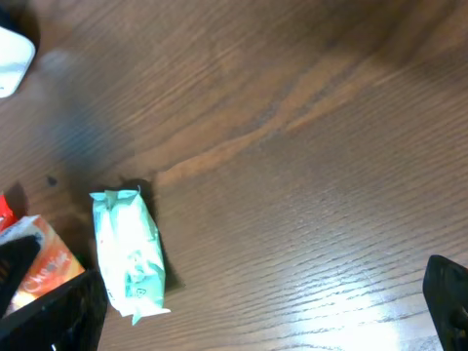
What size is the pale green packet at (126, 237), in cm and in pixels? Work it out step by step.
Actual size: about 12.4 cm
Endpoints: (119, 191), (139, 318)
Size in pixels = sqrt((139 - 119)^2 + (318 - 191)^2) = 129 px
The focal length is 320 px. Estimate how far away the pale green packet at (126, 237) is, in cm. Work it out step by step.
Depth = focal length * actual size / size in pixels = 320 * 12.4 / 129 = 30.8 cm
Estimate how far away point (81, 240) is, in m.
0.355
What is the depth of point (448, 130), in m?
0.215
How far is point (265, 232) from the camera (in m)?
0.269
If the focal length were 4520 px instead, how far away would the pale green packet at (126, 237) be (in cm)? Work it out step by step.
Depth = focal length * actual size / size in pixels = 4520 * 12.4 / 129 = 434.5 cm
